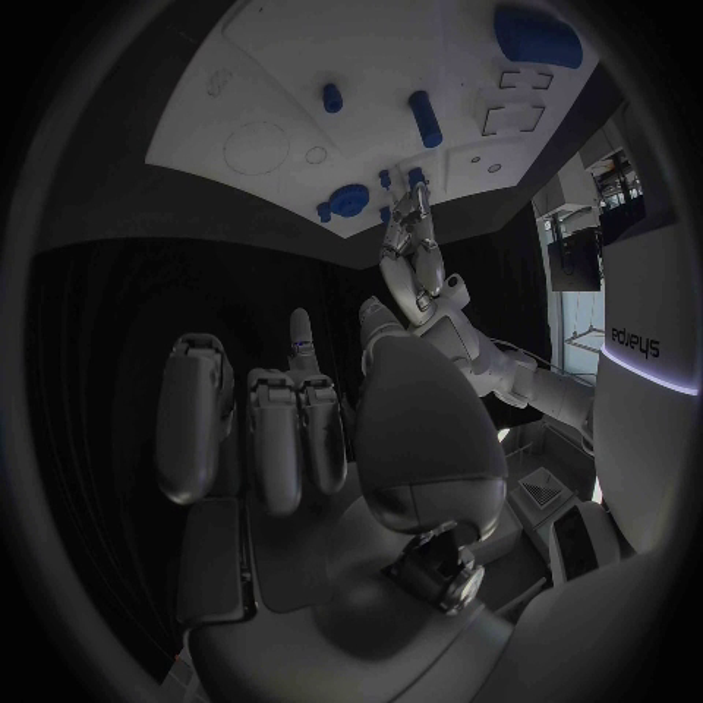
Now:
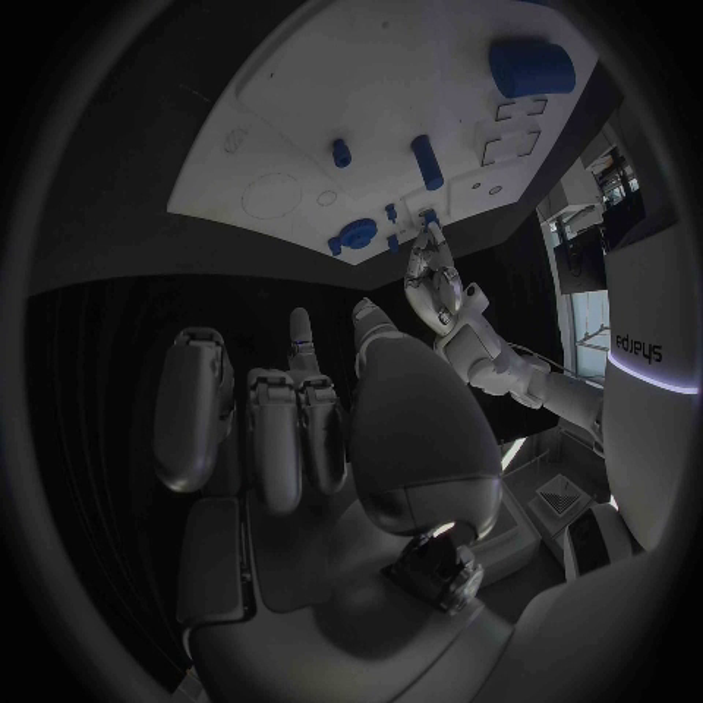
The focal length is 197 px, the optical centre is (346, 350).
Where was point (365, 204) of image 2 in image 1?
[357, 166]
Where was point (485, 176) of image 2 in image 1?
[485, 150]
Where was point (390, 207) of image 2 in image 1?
[384, 173]
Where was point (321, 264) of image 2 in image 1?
[309, 233]
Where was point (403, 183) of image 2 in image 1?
[399, 146]
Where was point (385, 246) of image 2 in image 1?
[378, 219]
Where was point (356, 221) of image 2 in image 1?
[347, 186]
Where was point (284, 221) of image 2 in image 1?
[270, 180]
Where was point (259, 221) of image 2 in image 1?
[243, 178]
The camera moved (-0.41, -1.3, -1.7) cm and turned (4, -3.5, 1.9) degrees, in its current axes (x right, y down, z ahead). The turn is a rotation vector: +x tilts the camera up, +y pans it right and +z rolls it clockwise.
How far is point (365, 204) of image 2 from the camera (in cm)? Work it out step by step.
Same point in image 1: (357, 166)
Lens distortion: too large to triangulate
Estimated depth ~ 22.9 cm
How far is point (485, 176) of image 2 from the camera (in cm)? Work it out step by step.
Same point in image 1: (485, 150)
Lens distortion: too large to triangulate
Estimated depth ~ 18.3 cm
